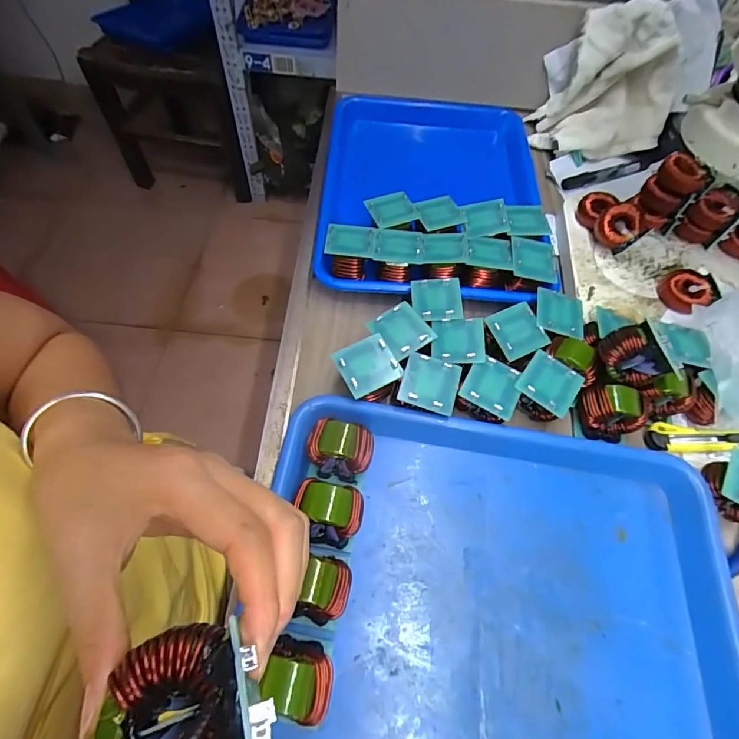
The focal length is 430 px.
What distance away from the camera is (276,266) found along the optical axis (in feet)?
4.635

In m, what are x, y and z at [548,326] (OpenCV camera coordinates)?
(0.160, -0.038, 0.384)

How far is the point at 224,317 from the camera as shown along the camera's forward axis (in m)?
1.349

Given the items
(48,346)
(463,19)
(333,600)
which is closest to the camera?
(333,600)

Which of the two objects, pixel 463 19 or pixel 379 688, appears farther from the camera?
pixel 463 19

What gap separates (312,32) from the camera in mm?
1169

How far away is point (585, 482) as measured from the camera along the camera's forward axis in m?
0.355

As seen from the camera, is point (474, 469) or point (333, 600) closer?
point (333, 600)

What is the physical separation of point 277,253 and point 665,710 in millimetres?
1408

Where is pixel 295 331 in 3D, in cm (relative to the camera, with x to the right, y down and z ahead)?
(-7.3, -3.7, 42.2)

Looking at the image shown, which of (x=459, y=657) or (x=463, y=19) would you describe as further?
(x=463, y=19)

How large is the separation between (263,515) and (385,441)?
211 mm

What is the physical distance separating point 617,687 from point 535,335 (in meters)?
0.262

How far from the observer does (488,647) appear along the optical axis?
0.961 feet

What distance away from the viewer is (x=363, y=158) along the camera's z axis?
0.606m

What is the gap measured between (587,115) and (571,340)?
370 millimetres

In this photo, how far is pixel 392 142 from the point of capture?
0.608m

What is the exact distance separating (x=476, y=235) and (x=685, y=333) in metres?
0.214

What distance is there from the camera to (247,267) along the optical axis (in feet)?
4.736

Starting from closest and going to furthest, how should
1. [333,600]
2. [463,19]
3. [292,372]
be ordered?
[333,600] < [292,372] < [463,19]

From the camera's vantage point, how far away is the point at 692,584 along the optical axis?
313mm

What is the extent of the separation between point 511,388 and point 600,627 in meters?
0.180

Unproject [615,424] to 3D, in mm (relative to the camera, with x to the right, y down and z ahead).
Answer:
(210, 47, 367)
